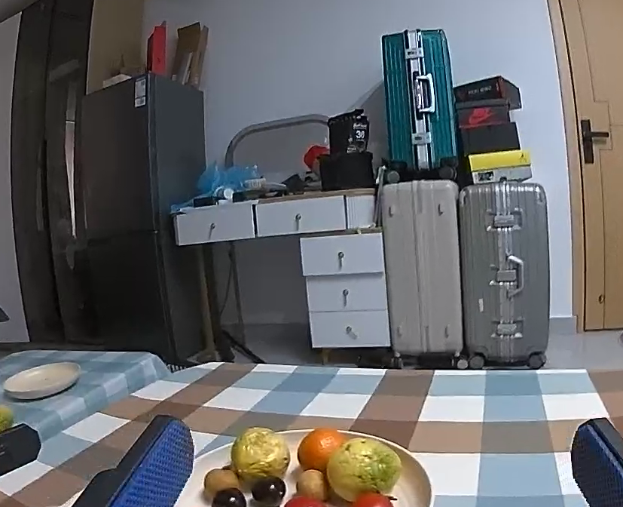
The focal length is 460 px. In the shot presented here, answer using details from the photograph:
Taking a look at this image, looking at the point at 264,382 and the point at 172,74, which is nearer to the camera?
the point at 264,382

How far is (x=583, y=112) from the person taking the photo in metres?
1.922

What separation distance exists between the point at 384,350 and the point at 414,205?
2.056 feet

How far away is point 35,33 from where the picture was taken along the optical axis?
8.082 feet

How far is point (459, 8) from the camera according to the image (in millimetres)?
2065

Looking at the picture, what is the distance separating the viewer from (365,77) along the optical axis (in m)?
2.264

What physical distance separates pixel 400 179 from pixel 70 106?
197.2 centimetres

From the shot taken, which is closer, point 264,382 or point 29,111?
point 264,382

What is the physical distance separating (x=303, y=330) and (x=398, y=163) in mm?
1042

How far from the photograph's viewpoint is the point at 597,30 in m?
1.840

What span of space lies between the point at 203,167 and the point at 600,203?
210.8 centimetres

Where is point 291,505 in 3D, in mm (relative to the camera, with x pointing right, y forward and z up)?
(-17, 268, -161)

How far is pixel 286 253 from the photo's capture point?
2450mm

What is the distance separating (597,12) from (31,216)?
11.353ft

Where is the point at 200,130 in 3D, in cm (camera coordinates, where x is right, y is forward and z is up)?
(-63.9, 251.7, 69.8)

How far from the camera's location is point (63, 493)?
33.3 centimetres

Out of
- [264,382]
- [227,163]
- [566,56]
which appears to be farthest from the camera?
[227,163]

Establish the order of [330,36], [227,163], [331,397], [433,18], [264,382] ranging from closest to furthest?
[331,397]
[264,382]
[433,18]
[330,36]
[227,163]

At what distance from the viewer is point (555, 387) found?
0.458 m

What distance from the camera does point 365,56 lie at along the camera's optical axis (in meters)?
2.252

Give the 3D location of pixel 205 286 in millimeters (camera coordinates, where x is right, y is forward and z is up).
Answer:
(-553, 2359, -162)

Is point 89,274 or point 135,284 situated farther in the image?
point 89,274

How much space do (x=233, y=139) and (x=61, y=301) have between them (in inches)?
55.98
